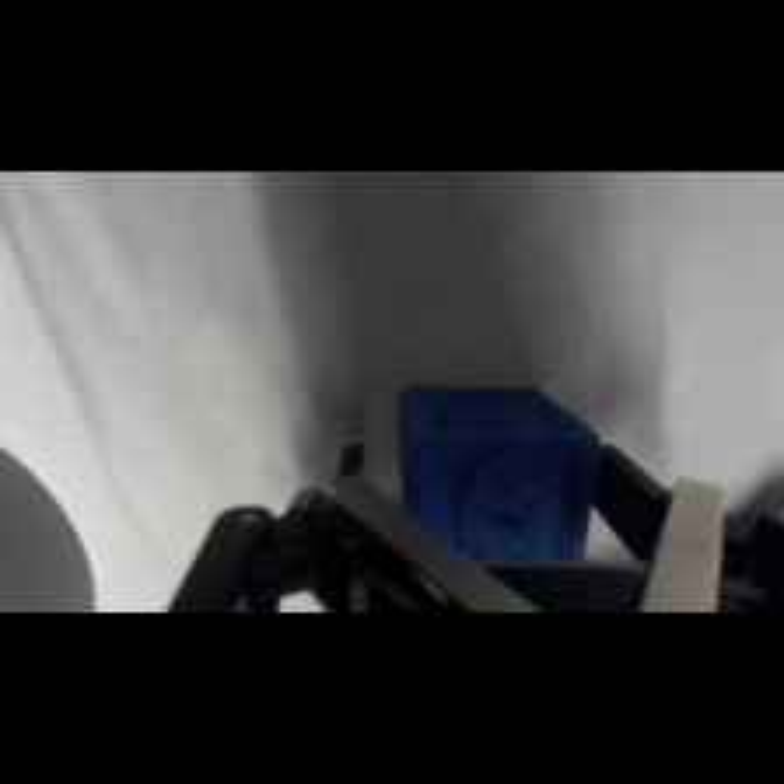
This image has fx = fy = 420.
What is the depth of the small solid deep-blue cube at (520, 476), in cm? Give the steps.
Physical span ≈ 5.7 cm
Opposite edges: (404, 476), (593, 476)
Apparent span = 593 − 404 = 189 px
Depth = focal length × physical span ÷ apparent span = 420 × 5.7 ÷ 189 = 12.7 cm
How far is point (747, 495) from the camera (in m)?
0.182
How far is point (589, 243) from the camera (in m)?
0.156
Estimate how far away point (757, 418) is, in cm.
17.3
